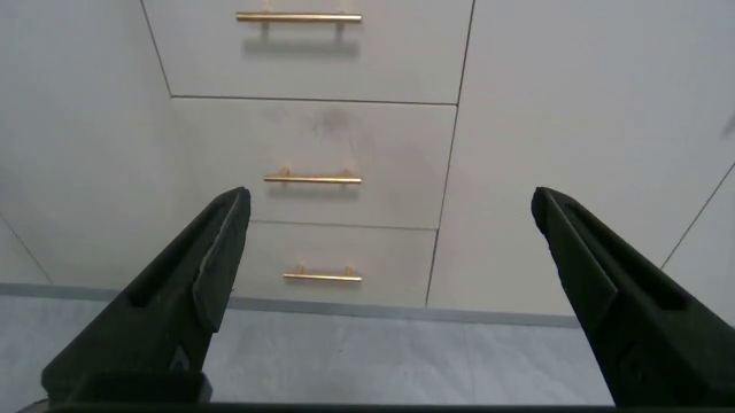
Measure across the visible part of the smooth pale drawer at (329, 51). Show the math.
Actual size ≈ 40.4 cm
Opposite edges: (159, 51), (464, 51)
Size in the image = 464 - 159 = 305 px
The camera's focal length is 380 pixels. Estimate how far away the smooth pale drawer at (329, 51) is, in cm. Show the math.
Distance from the camera = focal length · actual size / size in the image = 380 · 40.4 / 305 = 50.3 cm
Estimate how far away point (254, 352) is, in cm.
81.2
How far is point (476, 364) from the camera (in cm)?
79.0
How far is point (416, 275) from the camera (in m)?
0.74
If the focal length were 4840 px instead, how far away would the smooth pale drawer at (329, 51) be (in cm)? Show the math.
Distance from the camera = focal length · actual size / size in the image = 4840 · 40.4 / 305 = 641.1 cm
